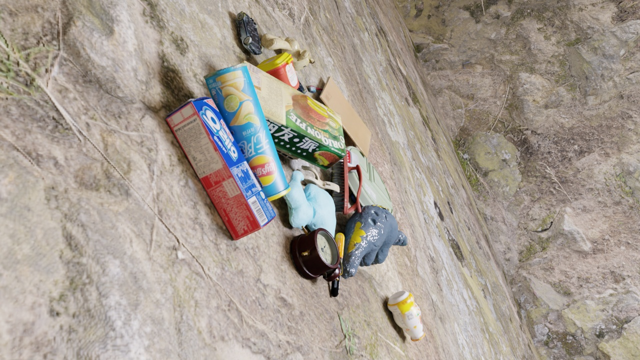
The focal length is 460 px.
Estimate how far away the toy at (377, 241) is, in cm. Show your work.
Opposite edges: (341, 276), (406, 236)
Real size parallel to the image plane ≈ 16.9 cm
Size in pixels = √((406 - 341)² + (276 - 236)²) = 76 px
Distance = focal length · real size / size in pixels = 460 · 16.9 / 76 = 102.3 cm
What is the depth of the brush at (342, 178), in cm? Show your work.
Opposite edges: (346, 151), (349, 214)
Real size parallel to the image plane ≈ 13.8 cm
Size in pixels = √((349 - 346)² + (214 - 151)²) = 63 px
Distance = focal length · real size / size in pixels = 460 · 13.8 / 63 = 100.8 cm
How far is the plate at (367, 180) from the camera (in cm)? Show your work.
Opposite edges: (358, 148), (358, 211)
Real size parallel to the image plane ≈ 16.3 cm
Size in pixels = 211 - 148 = 63 px
Distance = focal length · real size / size in pixels = 460 · 16.3 / 63 = 119.0 cm
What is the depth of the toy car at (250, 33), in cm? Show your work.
Opposite edges: (242, 11), (254, 54)
Real size parallel to the image plane ≈ 9.3 cm
Size in pixels = √((254 - 242)² + (54 - 11)²) = 45 px
Distance = focal length · real size / size in pixels = 460 · 9.3 / 45 = 95.1 cm
